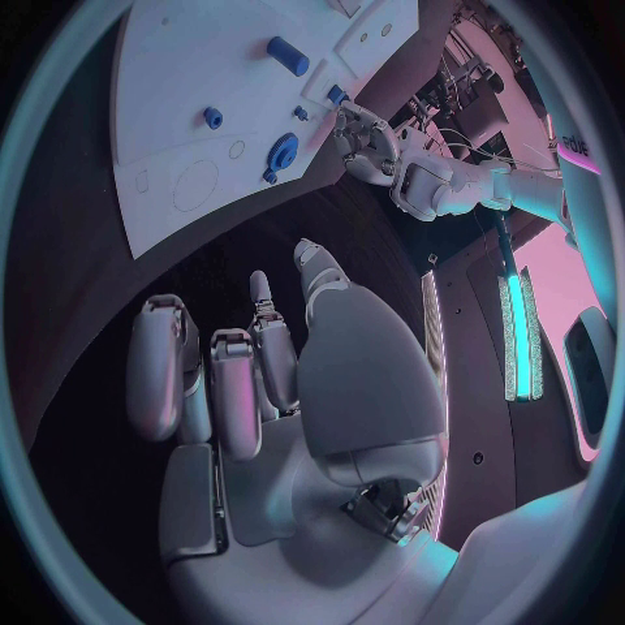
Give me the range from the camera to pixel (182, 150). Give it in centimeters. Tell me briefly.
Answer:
11.5 centimetres or so.
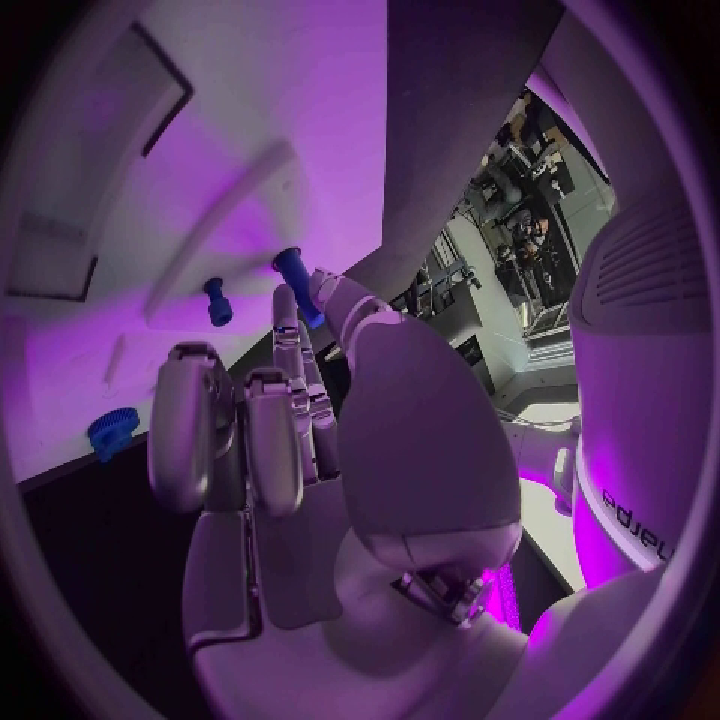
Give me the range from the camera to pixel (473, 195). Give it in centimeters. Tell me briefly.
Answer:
182.6 centimetres or so.
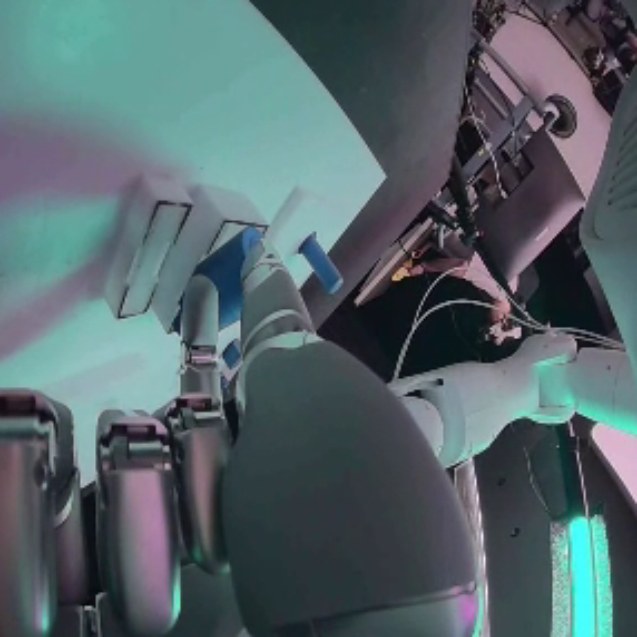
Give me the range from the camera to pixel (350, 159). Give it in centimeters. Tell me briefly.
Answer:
22.8 centimetres or so.
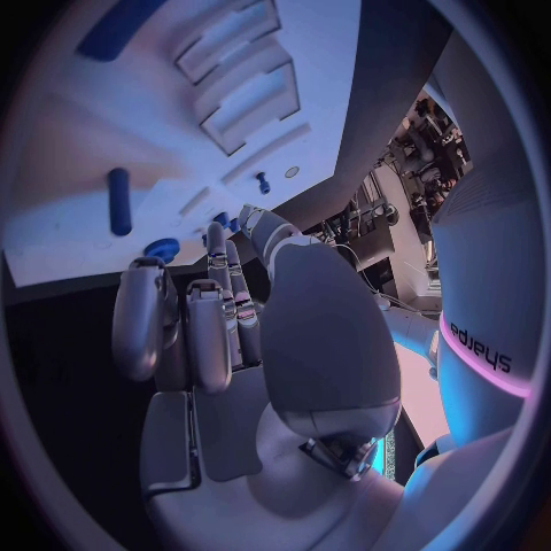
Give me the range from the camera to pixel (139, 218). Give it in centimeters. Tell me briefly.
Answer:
13.5 centimetres or so.
